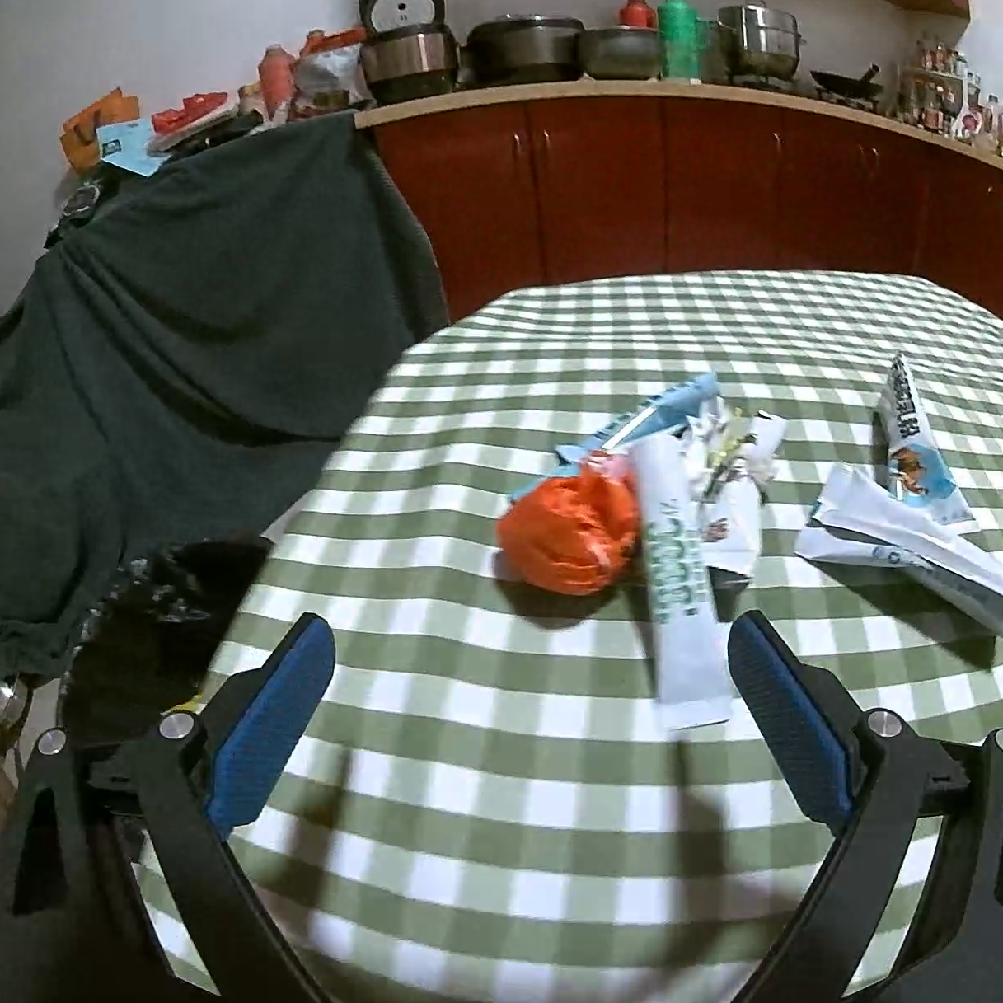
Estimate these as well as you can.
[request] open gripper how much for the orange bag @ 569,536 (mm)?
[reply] Roughly 45mm.
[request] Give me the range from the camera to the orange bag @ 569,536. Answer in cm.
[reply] The orange bag @ 569,536 sits about 15.0cm away.
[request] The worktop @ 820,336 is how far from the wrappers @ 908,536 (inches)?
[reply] My estimate is 9.3in.
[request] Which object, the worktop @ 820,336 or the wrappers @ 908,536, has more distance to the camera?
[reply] The worktop is more distant.
